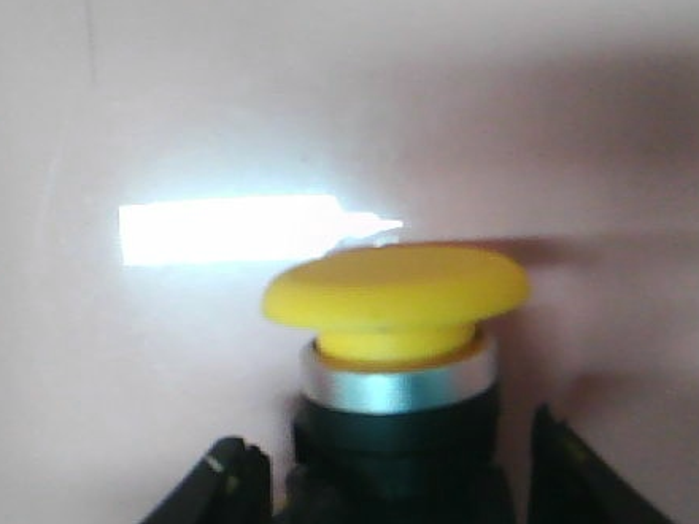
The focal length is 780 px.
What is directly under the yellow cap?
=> A silver metal ring
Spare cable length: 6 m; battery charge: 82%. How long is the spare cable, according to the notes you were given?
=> The spare cable is 6 m long.
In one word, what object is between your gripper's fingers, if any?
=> Button
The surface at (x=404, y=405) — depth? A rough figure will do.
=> Looks like 102 mm.
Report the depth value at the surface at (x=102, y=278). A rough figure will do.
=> I'd estimate 142 mm.
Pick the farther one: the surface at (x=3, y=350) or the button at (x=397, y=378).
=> The surface at (x=3, y=350) sits farther back.
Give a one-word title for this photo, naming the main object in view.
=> Button
